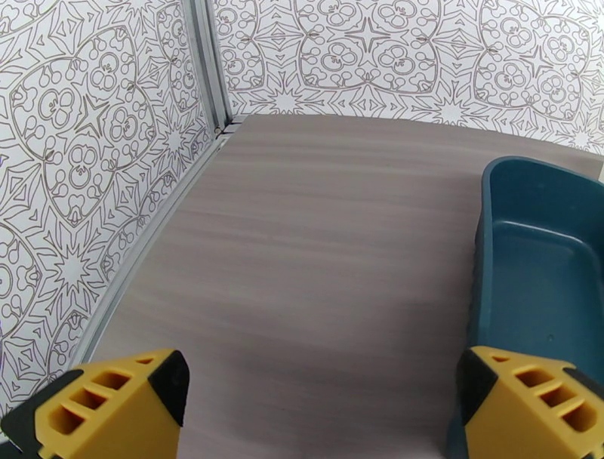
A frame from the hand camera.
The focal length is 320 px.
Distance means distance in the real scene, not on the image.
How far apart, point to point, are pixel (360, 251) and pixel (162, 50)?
34.1 cm.
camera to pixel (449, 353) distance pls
17.9 cm.
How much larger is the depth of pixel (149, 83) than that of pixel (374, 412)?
15.9 cm.
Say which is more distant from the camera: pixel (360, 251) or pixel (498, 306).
Pixel (360, 251).
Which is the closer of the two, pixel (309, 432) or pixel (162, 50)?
Pixel (309, 432).
